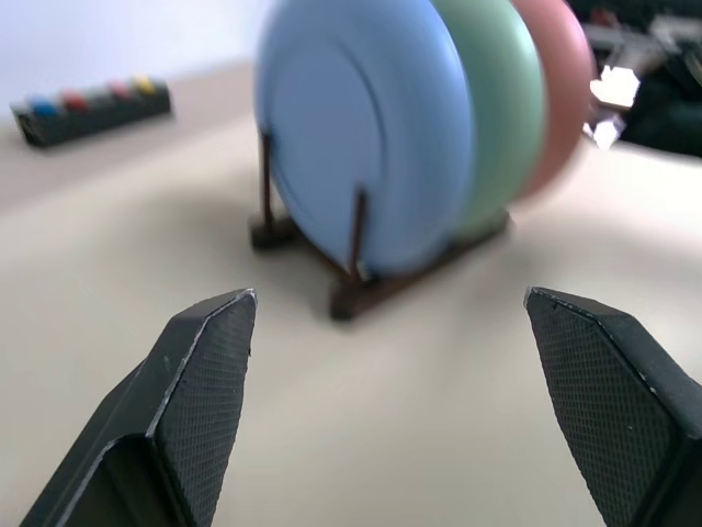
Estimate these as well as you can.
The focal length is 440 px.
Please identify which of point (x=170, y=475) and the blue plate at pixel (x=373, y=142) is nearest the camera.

Point (x=170, y=475)

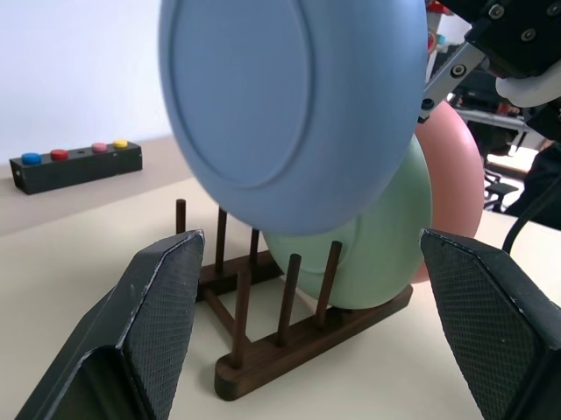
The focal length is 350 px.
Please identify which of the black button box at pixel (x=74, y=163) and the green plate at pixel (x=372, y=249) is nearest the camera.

The green plate

